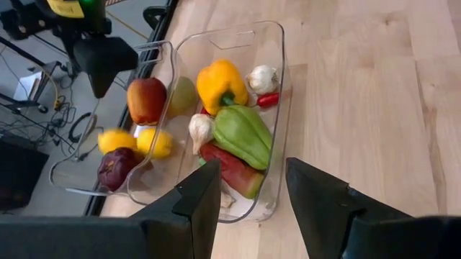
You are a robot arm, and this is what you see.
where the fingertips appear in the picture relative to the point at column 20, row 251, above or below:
above
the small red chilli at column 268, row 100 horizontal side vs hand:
right
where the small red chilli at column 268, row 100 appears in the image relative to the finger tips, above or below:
above
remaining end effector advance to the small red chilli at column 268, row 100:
26.6 cm
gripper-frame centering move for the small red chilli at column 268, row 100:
right: 4.5 cm / down: 2.3 cm
